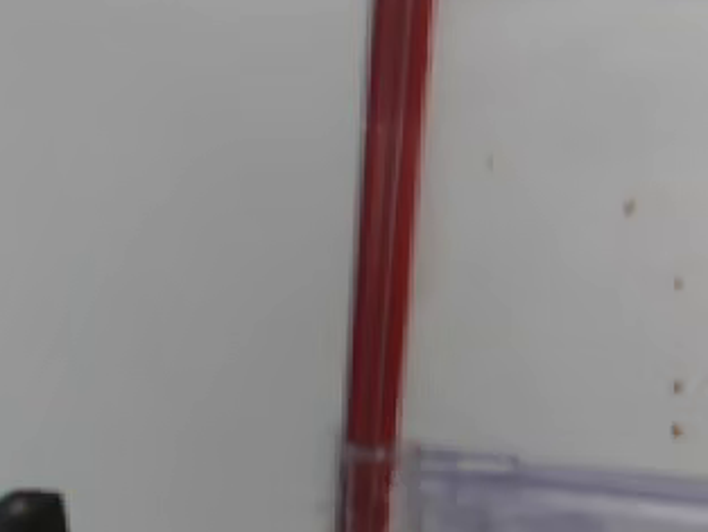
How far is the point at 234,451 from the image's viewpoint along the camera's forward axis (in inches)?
9.35

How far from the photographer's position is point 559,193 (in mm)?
207

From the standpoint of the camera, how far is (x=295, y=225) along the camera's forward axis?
8.52 inches

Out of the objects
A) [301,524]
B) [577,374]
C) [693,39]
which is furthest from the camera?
[301,524]

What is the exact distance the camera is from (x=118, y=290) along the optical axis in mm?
227

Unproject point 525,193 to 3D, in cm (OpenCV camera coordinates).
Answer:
(3.2, -1.4, 20.8)

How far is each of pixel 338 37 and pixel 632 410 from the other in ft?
0.308

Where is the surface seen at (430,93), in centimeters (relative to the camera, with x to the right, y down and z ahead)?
(1.4, -3.1, 20.3)

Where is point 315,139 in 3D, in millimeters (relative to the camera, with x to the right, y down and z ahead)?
(-7, -24, 209)

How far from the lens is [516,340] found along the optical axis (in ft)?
0.719

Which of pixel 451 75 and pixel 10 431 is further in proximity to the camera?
pixel 10 431

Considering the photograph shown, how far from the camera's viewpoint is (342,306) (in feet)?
0.726

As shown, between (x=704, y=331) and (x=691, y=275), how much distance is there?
0.012 metres

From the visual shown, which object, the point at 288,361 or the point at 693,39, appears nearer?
the point at 693,39

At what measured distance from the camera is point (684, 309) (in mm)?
212

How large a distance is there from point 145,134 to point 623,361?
0.103 metres

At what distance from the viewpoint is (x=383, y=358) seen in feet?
0.734

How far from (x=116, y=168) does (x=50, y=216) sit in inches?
0.70

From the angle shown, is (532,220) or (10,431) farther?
(10,431)

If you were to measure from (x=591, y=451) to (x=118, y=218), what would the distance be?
0.350 ft

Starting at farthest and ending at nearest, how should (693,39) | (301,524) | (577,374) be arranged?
1. (301,524)
2. (577,374)
3. (693,39)

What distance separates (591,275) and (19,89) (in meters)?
0.114

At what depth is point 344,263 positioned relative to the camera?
0.715ft
